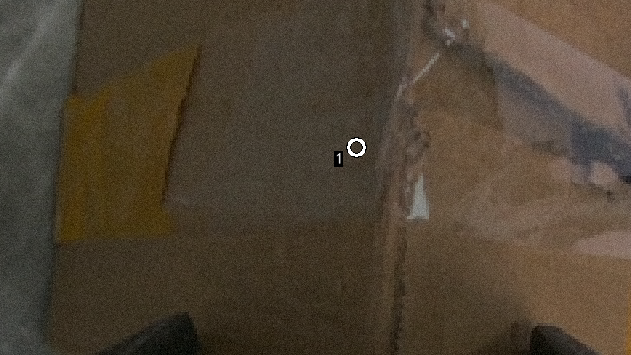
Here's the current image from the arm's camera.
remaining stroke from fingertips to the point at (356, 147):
0.016m.
